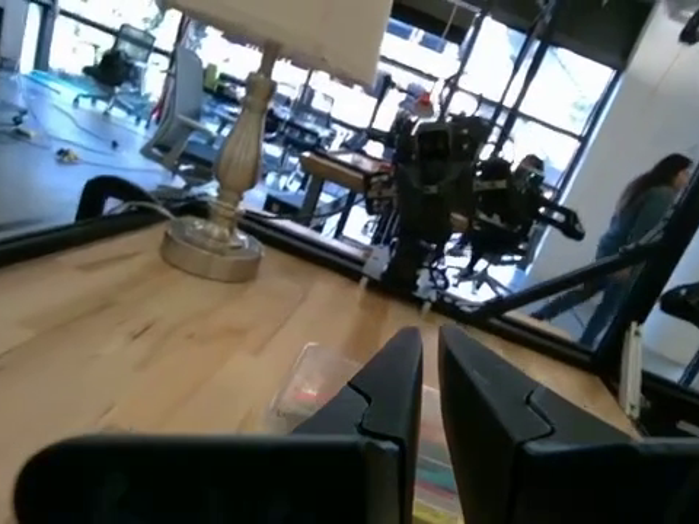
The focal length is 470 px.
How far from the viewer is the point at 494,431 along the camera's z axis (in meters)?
0.064

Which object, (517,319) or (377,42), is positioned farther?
(517,319)

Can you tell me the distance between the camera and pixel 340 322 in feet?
1.971

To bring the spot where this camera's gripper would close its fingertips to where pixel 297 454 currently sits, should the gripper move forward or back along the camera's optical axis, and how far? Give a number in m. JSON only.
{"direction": "back", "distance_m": 0.073}

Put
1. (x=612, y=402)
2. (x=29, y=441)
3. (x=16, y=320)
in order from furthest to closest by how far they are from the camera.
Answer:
(x=612, y=402) → (x=16, y=320) → (x=29, y=441)

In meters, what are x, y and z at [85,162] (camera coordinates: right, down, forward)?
(-1.947, -0.737, 3.653)

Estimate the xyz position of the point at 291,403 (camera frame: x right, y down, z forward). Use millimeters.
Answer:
(-48, 120, 402)

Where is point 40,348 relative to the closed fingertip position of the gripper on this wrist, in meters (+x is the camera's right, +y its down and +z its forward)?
(-0.253, 0.046, 0.267)

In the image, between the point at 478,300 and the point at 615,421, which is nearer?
the point at 615,421

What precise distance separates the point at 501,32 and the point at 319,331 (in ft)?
14.643

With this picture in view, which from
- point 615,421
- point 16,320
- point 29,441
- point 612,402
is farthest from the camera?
point 612,402

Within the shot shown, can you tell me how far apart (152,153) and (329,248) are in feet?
8.782

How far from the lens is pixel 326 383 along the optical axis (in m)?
0.437

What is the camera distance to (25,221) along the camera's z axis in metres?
2.479

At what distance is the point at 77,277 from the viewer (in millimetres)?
490

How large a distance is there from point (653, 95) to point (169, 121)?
12.948ft

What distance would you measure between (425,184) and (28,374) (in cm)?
43.5

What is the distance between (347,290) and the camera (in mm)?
721

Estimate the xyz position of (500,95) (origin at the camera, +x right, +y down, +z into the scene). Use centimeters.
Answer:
(140.6, -155.1, 428.8)

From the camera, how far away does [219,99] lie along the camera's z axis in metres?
3.629

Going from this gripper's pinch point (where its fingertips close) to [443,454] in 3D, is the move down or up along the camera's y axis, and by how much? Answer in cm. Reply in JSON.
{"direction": "down", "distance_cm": 15.1}

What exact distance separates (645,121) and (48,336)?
4.782 meters

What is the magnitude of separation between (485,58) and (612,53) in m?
1.124

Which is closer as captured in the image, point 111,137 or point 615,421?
point 615,421

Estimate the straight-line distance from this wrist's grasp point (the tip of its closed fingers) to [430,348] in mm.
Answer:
534

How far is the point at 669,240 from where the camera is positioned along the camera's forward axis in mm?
708

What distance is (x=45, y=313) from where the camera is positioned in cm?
41.8
